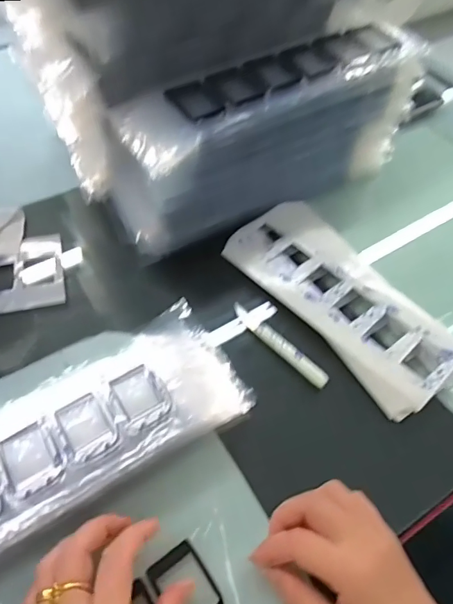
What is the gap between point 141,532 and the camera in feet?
0.94

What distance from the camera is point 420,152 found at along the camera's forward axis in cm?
60.9

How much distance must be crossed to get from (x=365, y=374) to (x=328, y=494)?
11.6cm

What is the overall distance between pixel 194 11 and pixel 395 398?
37.8 cm

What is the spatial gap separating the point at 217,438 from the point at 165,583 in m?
0.10

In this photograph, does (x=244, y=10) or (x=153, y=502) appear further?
(x=244, y=10)

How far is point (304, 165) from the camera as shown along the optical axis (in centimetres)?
49.7

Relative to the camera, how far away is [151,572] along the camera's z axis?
308mm

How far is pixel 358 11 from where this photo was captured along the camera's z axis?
1.610ft

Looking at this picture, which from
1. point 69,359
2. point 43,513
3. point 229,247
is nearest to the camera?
point 43,513

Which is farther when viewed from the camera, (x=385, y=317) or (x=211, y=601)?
(x=385, y=317)

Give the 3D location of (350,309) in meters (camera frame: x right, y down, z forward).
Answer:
(0.120, 0.007, 0.437)

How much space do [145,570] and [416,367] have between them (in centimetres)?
27.3

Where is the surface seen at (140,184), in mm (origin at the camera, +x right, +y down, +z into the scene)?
(-76, -104, 401)

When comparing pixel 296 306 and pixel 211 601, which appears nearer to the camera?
pixel 211 601

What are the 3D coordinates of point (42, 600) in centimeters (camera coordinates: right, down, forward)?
(-10.7, 17.4, 26.3)

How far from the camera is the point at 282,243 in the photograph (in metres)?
0.46

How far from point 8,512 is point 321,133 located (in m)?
0.42

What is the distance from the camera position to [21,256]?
17.87 inches

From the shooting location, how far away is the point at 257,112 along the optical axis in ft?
1.24

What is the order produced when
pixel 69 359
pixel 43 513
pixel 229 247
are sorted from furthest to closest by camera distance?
pixel 229 247 → pixel 69 359 → pixel 43 513

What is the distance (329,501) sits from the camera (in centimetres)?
30.3

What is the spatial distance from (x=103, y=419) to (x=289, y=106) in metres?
0.30
